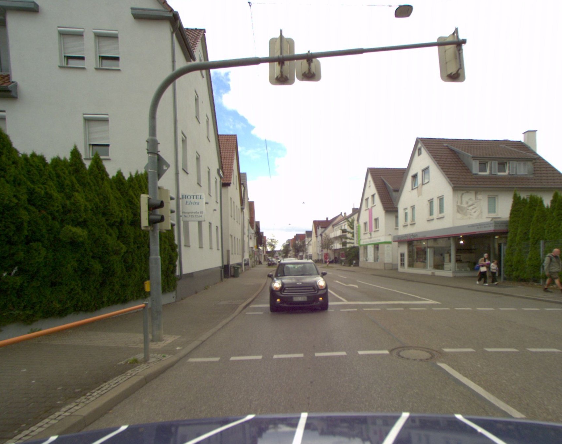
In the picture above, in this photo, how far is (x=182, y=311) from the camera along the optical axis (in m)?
9.59

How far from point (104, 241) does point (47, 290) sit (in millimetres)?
1497

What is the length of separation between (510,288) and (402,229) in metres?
15.1

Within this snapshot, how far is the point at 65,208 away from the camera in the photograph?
651 centimetres

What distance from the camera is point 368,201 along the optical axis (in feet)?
129

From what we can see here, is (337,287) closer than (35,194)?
No

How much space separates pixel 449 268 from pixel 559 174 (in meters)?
10.5

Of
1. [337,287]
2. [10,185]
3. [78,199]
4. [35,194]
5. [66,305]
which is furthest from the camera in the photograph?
[337,287]

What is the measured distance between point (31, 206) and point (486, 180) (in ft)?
79.9

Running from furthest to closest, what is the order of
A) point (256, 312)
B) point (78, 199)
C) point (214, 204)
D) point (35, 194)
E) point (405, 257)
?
point (405, 257)
point (214, 204)
point (256, 312)
point (78, 199)
point (35, 194)

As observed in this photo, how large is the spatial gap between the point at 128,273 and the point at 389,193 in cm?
3162

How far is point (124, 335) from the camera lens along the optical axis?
264 inches

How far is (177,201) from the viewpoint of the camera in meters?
11.1

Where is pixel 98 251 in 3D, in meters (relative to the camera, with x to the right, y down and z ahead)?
(-4.00, 0.69, 7.00)

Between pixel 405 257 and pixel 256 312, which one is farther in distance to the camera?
pixel 405 257

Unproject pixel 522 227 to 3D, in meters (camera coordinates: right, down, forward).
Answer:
(12.23, 0.26, 14.25)

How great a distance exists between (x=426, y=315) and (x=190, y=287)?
352 inches

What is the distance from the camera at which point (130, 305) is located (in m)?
8.33

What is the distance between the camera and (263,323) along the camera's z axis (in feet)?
25.5

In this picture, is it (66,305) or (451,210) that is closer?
(66,305)

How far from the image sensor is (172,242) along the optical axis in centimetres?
1020

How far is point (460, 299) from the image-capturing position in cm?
1101

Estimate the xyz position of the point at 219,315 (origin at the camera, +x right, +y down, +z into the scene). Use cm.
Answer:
(-181, 284, 894)
